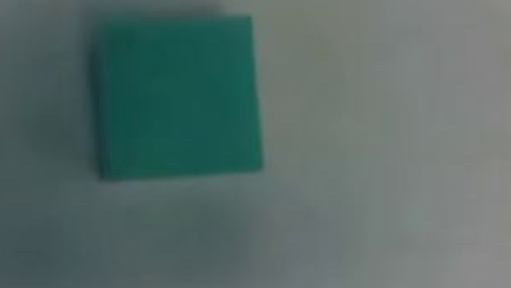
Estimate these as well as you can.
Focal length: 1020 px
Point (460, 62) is 0.0 centimeters above the table.
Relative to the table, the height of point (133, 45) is 4.2 centimeters.
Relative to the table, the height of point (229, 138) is 4.3 centimeters.
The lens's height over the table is 29.4 centimeters.
